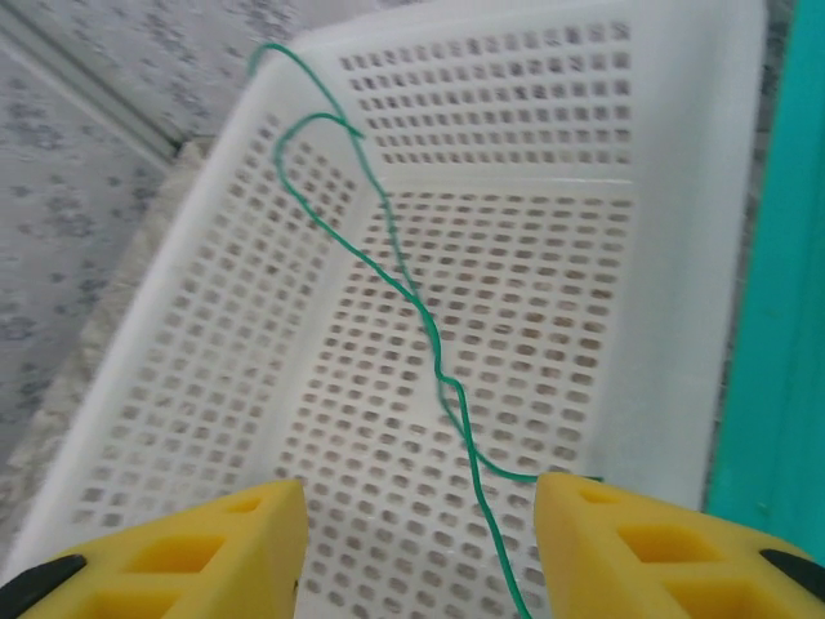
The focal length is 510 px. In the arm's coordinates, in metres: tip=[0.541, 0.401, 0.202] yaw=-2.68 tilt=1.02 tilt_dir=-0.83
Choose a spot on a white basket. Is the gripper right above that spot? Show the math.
White basket: pixel (560, 145)
Going straight down, the gripper lands at: (572, 551)
Error right in the picture ≈ 0.034 m (measured in the arm's xy plane; from this camera angle, the point appears left of the landing spot)
Error up in the picture ≈ 0.207 m
Picture right, in the arm's axes = (cos(yaw), sin(yaw)) = (cos(-2.68), sin(-2.68)) = (-0.895, -0.445)
Picture up, in the arm's axes = (-sin(yaw), cos(yaw)) = (0.445, -0.895)
Move = error right × picture right + error up × picture up = 0.034 × (-0.895, -0.445) + 0.207 × (0.445, -0.895) = (0.062, -0.200) m
Target = tip + move = (0.541, 0.401) + (0.062, -0.200) = (0.603, 0.201) m
Distance to move = √(0.062² + (-0.200)²) = 0.209 m
Lined up (within 0.02 m)? 0.209 ≥ 0.02, so no
